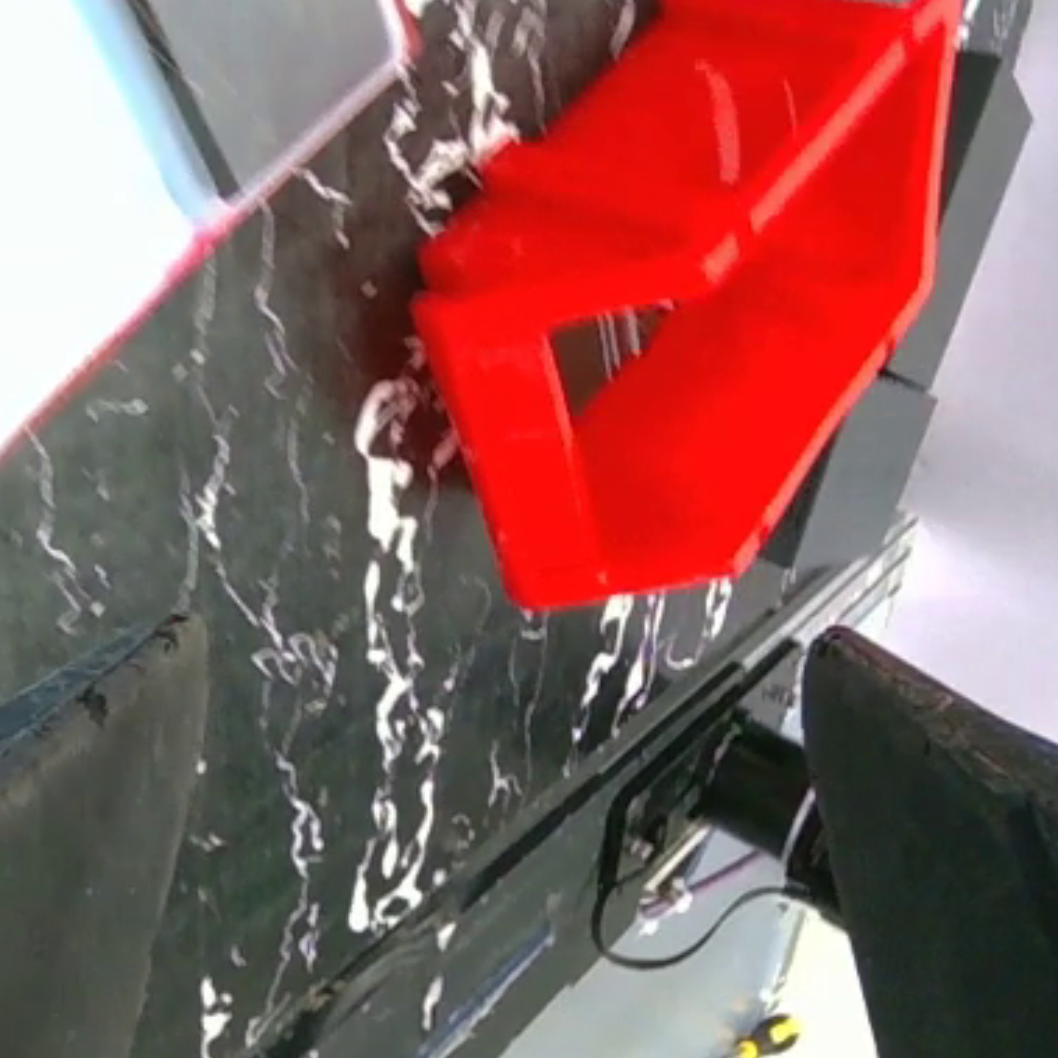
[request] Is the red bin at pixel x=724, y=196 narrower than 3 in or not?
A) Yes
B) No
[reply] B
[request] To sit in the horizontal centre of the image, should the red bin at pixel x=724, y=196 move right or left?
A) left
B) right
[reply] A
